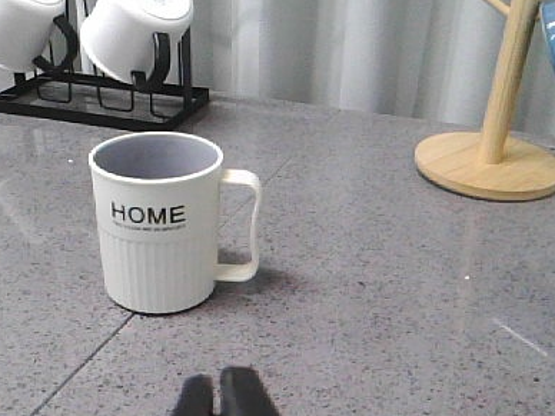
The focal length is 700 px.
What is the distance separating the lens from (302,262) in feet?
1.69

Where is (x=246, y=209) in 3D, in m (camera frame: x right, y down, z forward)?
(-0.026, 0.001, 0.589)

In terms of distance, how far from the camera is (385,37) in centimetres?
80.6

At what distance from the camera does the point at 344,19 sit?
81.7 centimetres

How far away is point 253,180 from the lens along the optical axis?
1.447ft

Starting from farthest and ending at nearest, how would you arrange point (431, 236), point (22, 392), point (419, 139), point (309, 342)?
1. point (419, 139)
2. point (431, 236)
3. point (309, 342)
4. point (22, 392)

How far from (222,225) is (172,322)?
0.14 metres

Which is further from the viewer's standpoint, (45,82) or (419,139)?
(45,82)

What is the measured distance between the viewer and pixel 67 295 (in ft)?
1.51

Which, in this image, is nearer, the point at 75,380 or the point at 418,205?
the point at 75,380

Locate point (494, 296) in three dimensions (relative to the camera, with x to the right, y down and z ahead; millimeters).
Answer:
(143, 59, 486)

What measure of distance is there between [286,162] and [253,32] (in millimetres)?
226

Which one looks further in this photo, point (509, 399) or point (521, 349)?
point (521, 349)

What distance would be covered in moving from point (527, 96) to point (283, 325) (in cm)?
48.6

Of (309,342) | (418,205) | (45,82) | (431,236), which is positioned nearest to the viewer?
(309,342)

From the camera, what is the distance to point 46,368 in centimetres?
39.3

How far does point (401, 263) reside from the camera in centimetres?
51.9

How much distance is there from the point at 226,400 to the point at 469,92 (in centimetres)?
74.2

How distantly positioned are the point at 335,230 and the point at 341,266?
0.178 feet

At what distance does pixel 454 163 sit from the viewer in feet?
2.15

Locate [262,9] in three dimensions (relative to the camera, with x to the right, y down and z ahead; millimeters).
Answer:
(-18, -226, 815)

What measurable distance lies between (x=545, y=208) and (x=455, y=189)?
0.07 metres

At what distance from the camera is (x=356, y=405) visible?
0.38 metres
